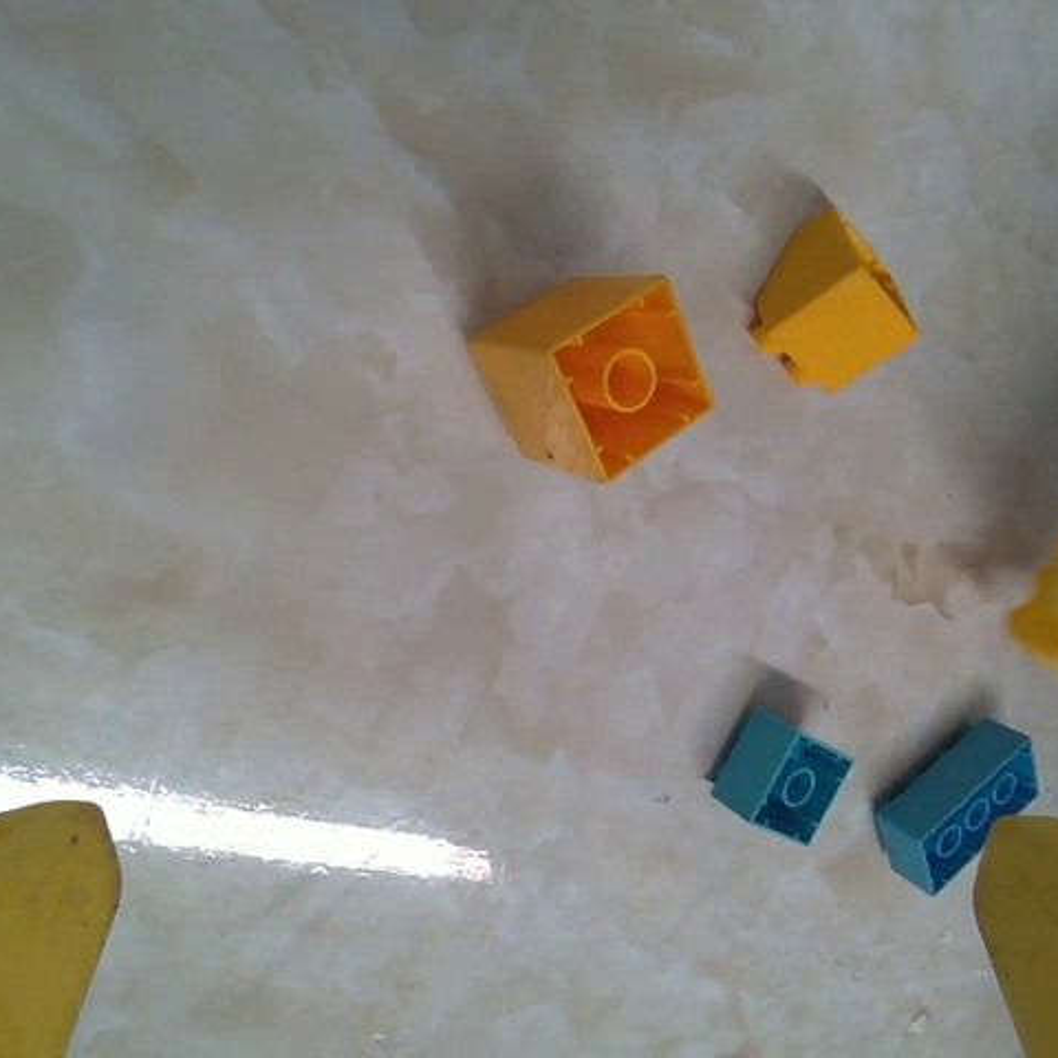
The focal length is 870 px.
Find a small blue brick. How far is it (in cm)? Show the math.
Position in the image: (940, 816)
Opposite edges: (890, 866), (1030, 741)
Size in the image = √((1030 − 890)² + (866 − 741)²) = 188 px
Actual size ≈ 7.0 cm
Distance from the camera = focal length × actual size / size in the image = 870 × 7.0 / 188 = 32.4 cm
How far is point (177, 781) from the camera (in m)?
0.195
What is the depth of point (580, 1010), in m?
0.275
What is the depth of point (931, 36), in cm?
24.9
